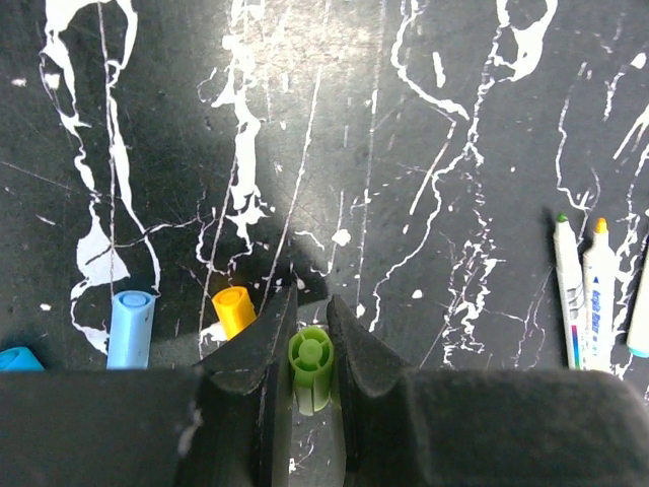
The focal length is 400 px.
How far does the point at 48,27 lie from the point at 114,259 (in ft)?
0.207

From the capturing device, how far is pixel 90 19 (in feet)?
0.313

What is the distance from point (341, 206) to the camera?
0.140 metres

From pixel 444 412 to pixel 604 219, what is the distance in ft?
0.669

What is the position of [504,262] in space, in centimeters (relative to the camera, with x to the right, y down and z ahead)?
(8.5, 0.7, 17.9)

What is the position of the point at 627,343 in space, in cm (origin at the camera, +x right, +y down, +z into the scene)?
(19.2, 6.0, 24.3)

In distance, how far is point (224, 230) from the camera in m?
0.130

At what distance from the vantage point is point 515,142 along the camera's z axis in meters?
0.152

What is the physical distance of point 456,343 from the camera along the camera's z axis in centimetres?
19.4

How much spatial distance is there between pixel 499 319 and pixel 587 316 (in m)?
0.057

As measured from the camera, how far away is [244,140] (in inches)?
4.71

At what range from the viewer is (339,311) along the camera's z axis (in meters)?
0.116

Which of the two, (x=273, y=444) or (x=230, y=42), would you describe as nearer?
(x=273, y=444)

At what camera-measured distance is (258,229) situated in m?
0.134

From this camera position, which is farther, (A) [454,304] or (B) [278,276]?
(A) [454,304]

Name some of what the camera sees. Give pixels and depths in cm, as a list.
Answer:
- black marbled table (426, 123): 13.6 cm
- green pen cap (310, 356): 10.8 cm

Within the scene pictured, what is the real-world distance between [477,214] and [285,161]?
8.4 centimetres

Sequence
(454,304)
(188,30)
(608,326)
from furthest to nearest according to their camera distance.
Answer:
1. (608,326)
2. (454,304)
3. (188,30)
